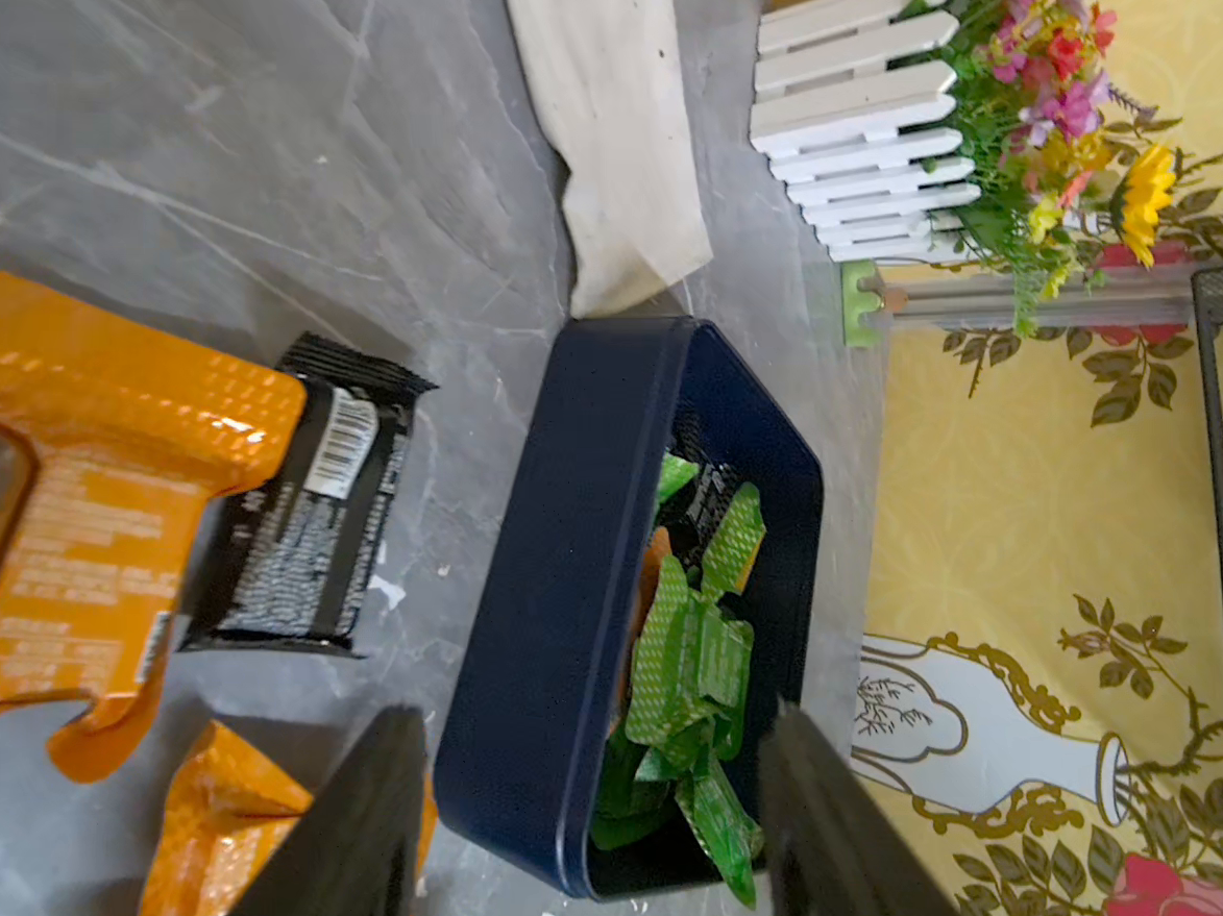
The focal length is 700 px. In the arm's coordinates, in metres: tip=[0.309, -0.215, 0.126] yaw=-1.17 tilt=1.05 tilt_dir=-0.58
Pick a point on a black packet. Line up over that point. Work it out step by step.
Black packet: pixel (280, 578)
Going straight down, the gripper lands at: (195, 609)
Error right in the picture ≈ 0.021 m
Error up in the picture ≈ 0.001 m
Picture right, in the arm's axes = (cos(yaw), sin(yaw)) = (cos(-1.17), sin(-1.17)) = (0.390, -0.921)
Picture up, in the arm's axes = (-sin(yaw), cos(yaw)) = (0.921, 0.390)
Move = error right × picture right + error up × picture up = 0.021 × (0.390, -0.921) + 0.001 × (0.921, 0.390) = (0.009, -0.019) m
New position = tip + move = (0.309, -0.215) + (0.009, -0.019) = (0.318, -0.234) m
Distance to move = √(0.009² + (-0.019)²) = 0.021 m
Lined up to begin with (within 0.02 m)? 0.021 ≥ 0.02, so no
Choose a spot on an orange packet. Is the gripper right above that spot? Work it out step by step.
Orange packet: pixel (142, 422)
Going straight down, the gripper lands at: (195, 609)
Error right in the picture ≈ -0.009 m
Error up in the picture ≈ 0.038 m
Picture right, in the arm's axes = (cos(yaw), sin(yaw)) = (cos(-1.17), sin(-1.17)) = (0.390, -0.921)
Picture up, in the arm's axes = (-sin(yaw), cos(yaw)) = (0.921, 0.390)
Move = error right × picture right + error up × picture up = -0.009 × (0.390, -0.921) + 0.038 × (0.921, 0.390) = (0.031, 0.023) m
New position = tip + move = (0.309, -0.215) + (0.031, 0.023) = (0.340, -0.192) m
Distance to move = √(0.031² + 0.023²) = 0.039 m
Lined up (within 0.02 m)? 0.039 ≥ 0.02, so no
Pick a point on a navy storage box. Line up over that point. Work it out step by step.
Navy storage box: pixel (545, 652)
Going straight down, the gripper lands at: (195, 609)
Error right in the picture ≈ 0.104 m
Error up in the picture ≈ -0.036 m
Picture right, in the arm's axes = (cos(yaw), sin(yaw)) = (cos(-1.17), sin(-1.17)) = (0.390, -0.921)
Picture up, in the arm's axes = (-sin(yaw), cos(yaw)) = (0.921, 0.390)
Move = error right × picture right + error up × picture up = 0.104 × (0.390, -0.921) + (-0.036) × (0.921, 0.390) = (0.007, -0.110) m
New position = tip + move = (0.309, -0.215) + (0.007, -0.110) = (0.316, -0.325) m
Distance to move = √(0.007² + (-0.110)²) = 0.110 m
Lined up to begin with (within 0.02 m)? 0.110 ≥ 0.02, so no
